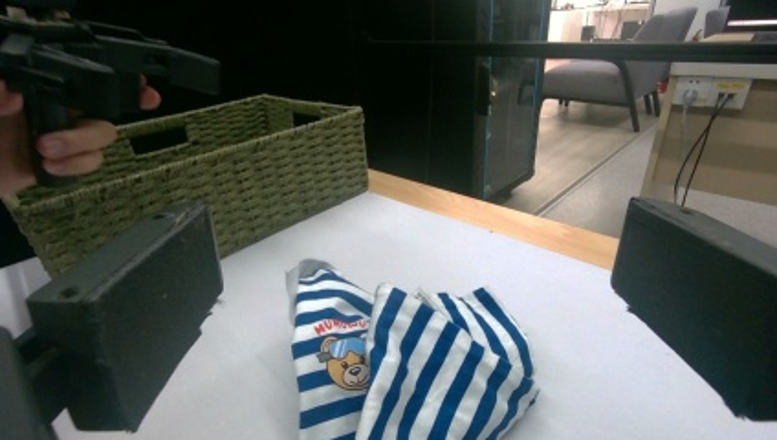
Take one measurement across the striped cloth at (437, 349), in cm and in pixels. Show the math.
True size ≈ 15.0 cm
Edges: (292, 349), (528, 349)
Size in the image = 528 − 292 = 236 px
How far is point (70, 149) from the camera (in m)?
0.266
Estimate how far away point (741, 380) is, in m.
0.060
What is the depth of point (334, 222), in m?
0.508
